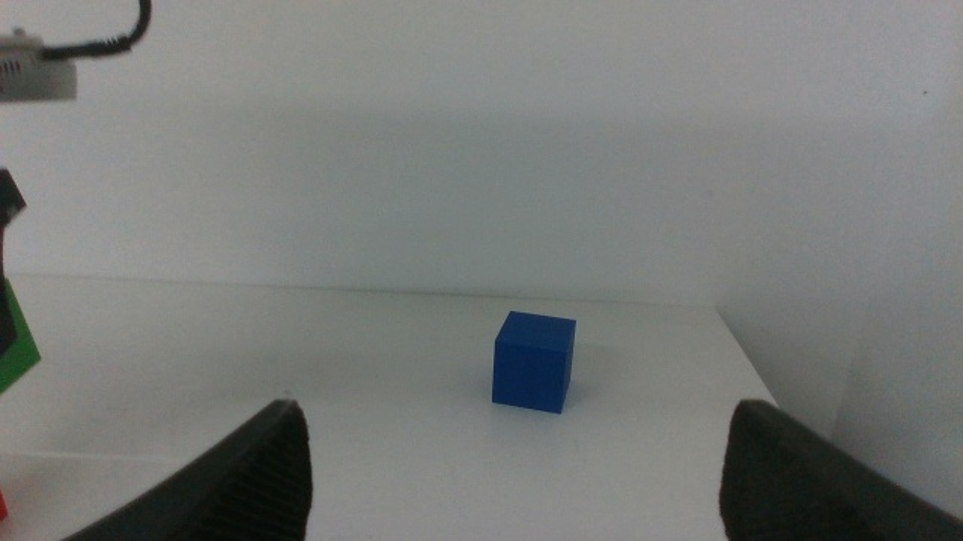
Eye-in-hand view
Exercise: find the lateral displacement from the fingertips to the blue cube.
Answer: 32 mm right
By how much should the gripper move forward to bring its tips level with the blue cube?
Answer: Approximately 325 mm
